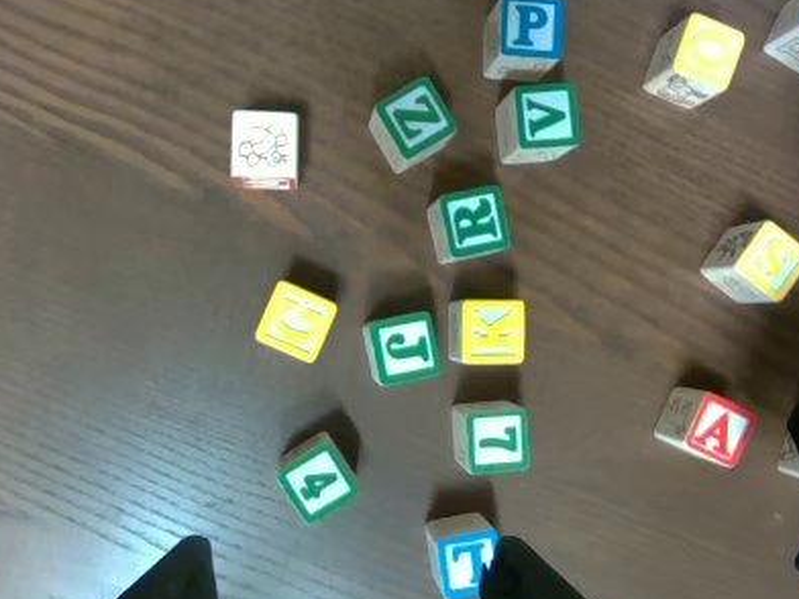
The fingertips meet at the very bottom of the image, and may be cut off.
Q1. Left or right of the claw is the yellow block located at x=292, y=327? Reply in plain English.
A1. I'd say left.

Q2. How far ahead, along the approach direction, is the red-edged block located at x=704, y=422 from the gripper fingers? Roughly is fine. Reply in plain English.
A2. I'd say 0.20 m.

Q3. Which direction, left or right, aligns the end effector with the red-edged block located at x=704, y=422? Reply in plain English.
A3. For the red-edged block located at x=704, y=422, it's right.

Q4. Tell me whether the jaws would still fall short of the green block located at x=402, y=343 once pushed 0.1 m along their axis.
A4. Yes

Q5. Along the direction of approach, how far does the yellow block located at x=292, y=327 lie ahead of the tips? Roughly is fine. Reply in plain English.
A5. About 0.21 m, forward only.

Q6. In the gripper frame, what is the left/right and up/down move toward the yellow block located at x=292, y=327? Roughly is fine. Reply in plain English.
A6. Go 0.02 m left and 0.06 m down.

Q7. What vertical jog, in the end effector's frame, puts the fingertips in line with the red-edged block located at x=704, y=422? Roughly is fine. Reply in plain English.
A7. Go 0.11 m down.

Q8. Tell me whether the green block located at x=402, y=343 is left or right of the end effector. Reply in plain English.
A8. Right, as far as I can tell.

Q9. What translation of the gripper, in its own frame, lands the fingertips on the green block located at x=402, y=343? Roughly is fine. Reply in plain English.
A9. Go 0.03 m right, 0.07 m down and 0.21 m forward.

